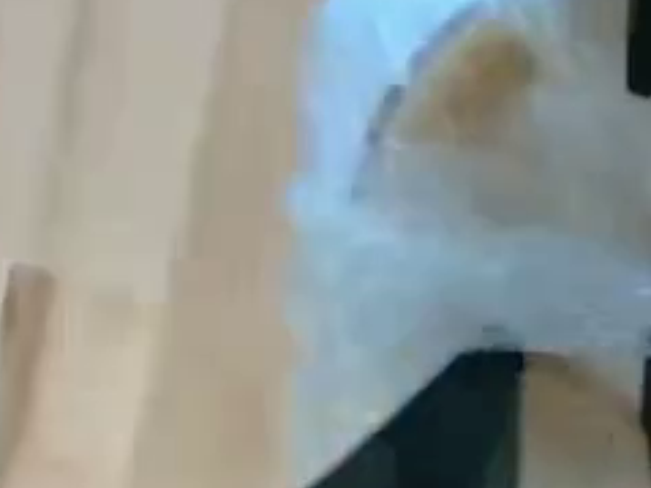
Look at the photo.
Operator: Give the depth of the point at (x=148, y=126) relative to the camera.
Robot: It's roughly 0.256 m from the lens.
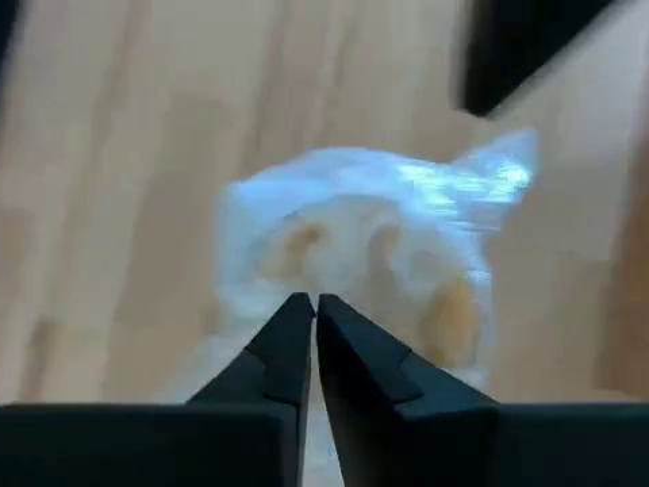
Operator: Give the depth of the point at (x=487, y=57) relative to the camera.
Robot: It's roughly 0.126 m from the lens.
